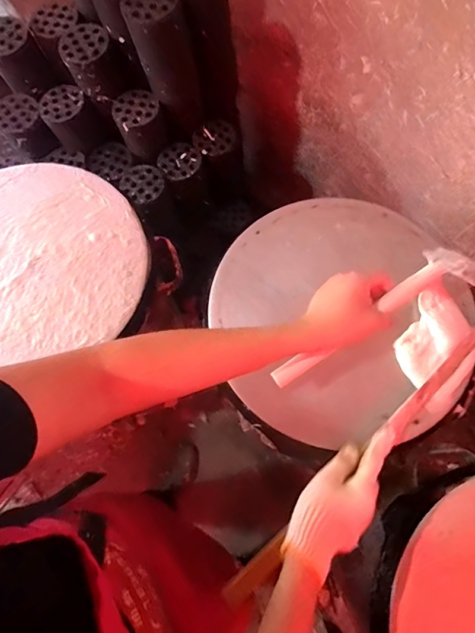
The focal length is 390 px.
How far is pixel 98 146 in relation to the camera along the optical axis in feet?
2.843

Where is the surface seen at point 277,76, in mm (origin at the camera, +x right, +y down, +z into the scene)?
(104, -621, 997)

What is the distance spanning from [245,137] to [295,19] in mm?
387

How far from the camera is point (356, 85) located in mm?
878

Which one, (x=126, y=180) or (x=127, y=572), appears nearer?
(x=127, y=572)

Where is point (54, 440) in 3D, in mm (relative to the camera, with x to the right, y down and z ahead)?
(-134, 90, 290)

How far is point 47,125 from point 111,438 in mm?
899

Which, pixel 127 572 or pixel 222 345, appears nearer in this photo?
pixel 222 345

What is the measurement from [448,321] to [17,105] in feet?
2.990

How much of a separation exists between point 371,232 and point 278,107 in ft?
2.195

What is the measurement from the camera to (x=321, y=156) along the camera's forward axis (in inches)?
44.11

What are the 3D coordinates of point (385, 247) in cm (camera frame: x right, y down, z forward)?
(22.1, -10.4, 58.2)

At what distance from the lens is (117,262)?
23.01 inches

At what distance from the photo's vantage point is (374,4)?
2.394ft

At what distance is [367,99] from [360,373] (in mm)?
696

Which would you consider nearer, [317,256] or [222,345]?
[222,345]

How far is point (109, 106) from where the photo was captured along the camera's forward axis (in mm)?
821

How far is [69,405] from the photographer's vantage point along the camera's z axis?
0.966 ft

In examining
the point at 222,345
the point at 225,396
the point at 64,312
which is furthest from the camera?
the point at 225,396

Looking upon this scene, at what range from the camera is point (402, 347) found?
0.526 m

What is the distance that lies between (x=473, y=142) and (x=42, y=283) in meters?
0.880

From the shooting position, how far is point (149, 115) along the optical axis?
0.802 m

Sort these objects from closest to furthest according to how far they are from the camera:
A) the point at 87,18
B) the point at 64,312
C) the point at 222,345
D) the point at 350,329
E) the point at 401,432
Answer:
the point at 222,345 → the point at 350,329 → the point at 401,432 → the point at 64,312 → the point at 87,18
